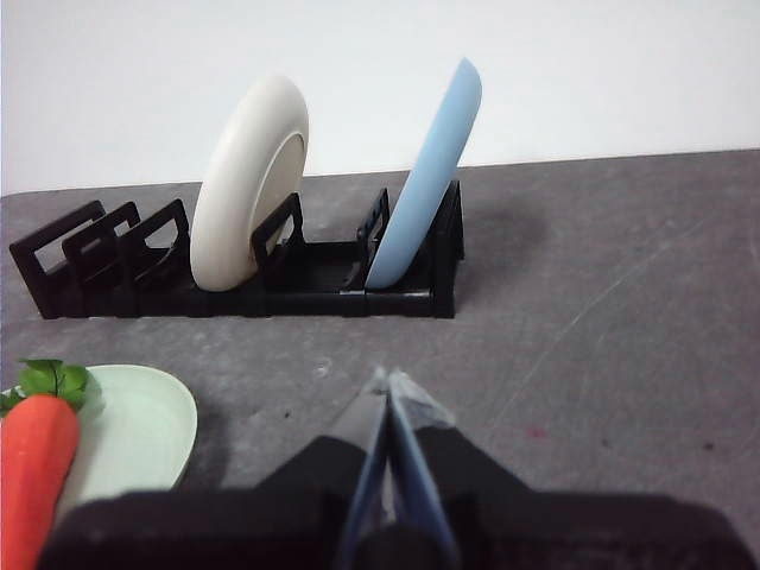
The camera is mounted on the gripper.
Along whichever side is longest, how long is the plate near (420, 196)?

17.5 centimetres.

